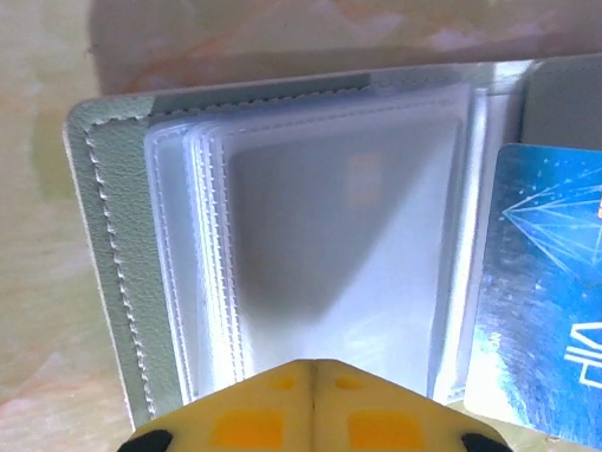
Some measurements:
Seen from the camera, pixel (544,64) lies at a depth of 110 mm.
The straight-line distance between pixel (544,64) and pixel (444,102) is 35 mm.
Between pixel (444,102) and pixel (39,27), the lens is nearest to pixel (39,27).
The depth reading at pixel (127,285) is 82 mm.
